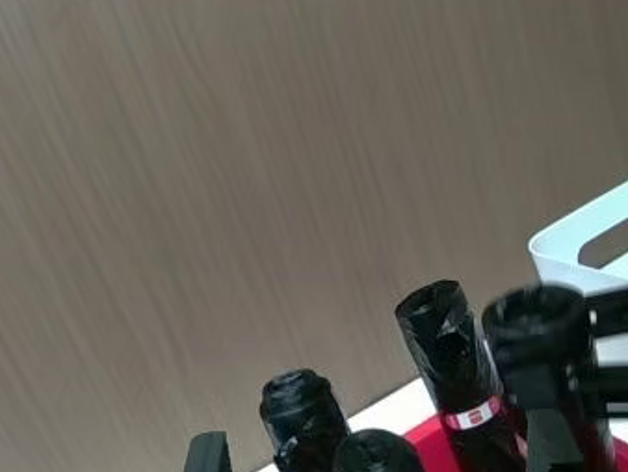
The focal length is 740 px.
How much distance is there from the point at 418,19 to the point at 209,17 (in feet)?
0.58

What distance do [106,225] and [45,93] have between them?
9.9cm

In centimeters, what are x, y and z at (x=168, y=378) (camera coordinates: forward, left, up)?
(56.2, 10.9, -10.7)

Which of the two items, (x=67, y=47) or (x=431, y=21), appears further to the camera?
(x=431, y=21)

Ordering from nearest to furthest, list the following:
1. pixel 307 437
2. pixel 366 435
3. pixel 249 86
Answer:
pixel 366 435 → pixel 307 437 → pixel 249 86

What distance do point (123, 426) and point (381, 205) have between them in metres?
0.26

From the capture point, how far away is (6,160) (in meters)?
0.49

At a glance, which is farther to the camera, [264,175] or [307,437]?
[264,175]

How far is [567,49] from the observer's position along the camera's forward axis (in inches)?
25.86

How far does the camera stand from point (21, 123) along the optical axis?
0.49 m

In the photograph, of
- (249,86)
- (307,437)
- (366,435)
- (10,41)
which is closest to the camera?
(366,435)

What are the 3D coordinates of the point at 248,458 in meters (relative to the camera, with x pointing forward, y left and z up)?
(0.601, 0.053, -0.179)

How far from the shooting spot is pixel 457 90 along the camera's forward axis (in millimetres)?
619

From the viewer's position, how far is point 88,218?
0.52 m

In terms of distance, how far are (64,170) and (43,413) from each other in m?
0.17

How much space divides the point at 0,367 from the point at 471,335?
1.050ft

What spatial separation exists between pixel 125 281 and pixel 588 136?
44.4cm

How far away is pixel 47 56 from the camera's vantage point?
0.49 m

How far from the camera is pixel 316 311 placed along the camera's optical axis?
1.980 ft

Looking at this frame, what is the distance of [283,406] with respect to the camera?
1.251 ft

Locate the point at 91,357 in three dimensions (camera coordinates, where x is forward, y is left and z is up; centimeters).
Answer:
(53.6, 15.9, -8.7)

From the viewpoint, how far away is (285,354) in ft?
1.96
